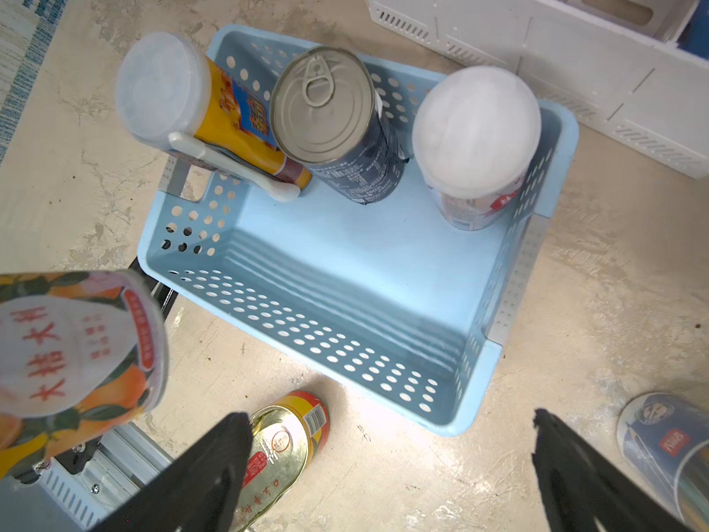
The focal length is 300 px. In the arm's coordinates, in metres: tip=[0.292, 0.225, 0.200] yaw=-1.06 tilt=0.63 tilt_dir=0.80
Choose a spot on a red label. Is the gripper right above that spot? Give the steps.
Red label: at (677, 438)
Spot straight below the gripper: (433, 350)
Error right in the picture ≈ 0.156 m
Error up in the picture ≈ -0.039 m
Picture right, in the arm's axes = (cos(yaw), sin(yaw)) = (cos(-1.06), sin(-1.06)) = (0.489, -0.872)
Picture up, in the arm's axes = (-sin(yaw), cos(yaw)) = (0.872, 0.489)
Move = error right · picture right + error up · picture up = 0.156 · (0.489, -0.872) + (-0.039) · (0.872, 0.489) = (0.042, -0.155) m
Target = tip + move = (0.292, 0.225) + (0.042, -0.155) = (0.334, 0.070) m
Length of the move = √(0.042² + (-0.155)²) = 0.161 m
Lined up (within 0.02 m)? 0.161 ≥ 0.02, so no
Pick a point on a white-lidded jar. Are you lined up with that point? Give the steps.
White-lidded jar: at (477, 126)
Spot straight below the gripper: (433, 350)
Error right in the picture ≈ 0.034 m
Error up in the picture ≈ 0.126 m
Picture right, in the arm's axes = (cos(yaw), sin(yaw)) = (cos(-1.06), sin(-1.06)) = (0.489, -0.872)
Picture up, in the arm's axes = (-sin(yaw), cos(yaw)) = (0.872, 0.489)
Move = error right · picture right + error up · picture up = 0.034 · (0.489, -0.872) + 0.126 · (0.872, 0.489) = (0.126, 0.032) m
Target = tip + move = (0.292, 0.225) + (0.126, 0.032) = (0.418, 0.257) m
Length of the move = √(0.126² + 0.032²) = 0.130 m
Lined up (within 0.02 m)? 0.130 ≥ 0.02, so no
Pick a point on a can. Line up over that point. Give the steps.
Can: at (332, 130)
Spot straight below the gripper: (433, 350)
Error right in the picture ≈ -0.056 m
Error up in the picture ≈ 0.145 m
Picture right, in the arm's axes = (cos(yaw), sin(yaw)) = (cos(-1.06), sin(-1.06)) = (0.489, -0.872)
Picture up, in the arm's axes = (-sin(yaw), cos(yaw)) = (0.872, 0.489)
Move = error right · picture right + error up · picture up = -0.056 · (0.489, -0.872) + 0.145 · (0.872, 0.489) = (0.099, 0.120) m
Target = tip + move = (0.292, 0.225) + (0.099, 0.120) = (0.391, 0.345) m
Length of the move = √(0.099² + 0.120²) = 0.156 m
Already lined up (within 0.02 m)? 0.156 ≥ 0.02, so no
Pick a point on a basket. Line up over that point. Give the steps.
Basket: at (382, 294)
Spot straight below the gripper: (433, 350)
Error right in the picture ≈ -0.049 m
Error up in the picture ≈ 0.048 m
Picture right, in the arm's axes = (cos(yaw), sin(yaw)) = (cos(-1.06), sin(-1.06)) = (0.489, -0.872)
Picture up, in the arm's axes = (-sin(yaw), cos(yaw)) = (0.872, 0.489)
Move = error right · picture right + error up · picture up = -0.049 · (0.489, -0.872) + 0.048 · (0.872, 0.489) = (0.018, 0.066) m
Target = tip + move = (0.292, 0.225) + (0.018, 0.066) = (0.310, 0.291) m
Length of the move = √(0.018² + 0.066²) = 0.068 m
Already lined up (within 0.02 m)? 0.068 ≥ 0.02, so no
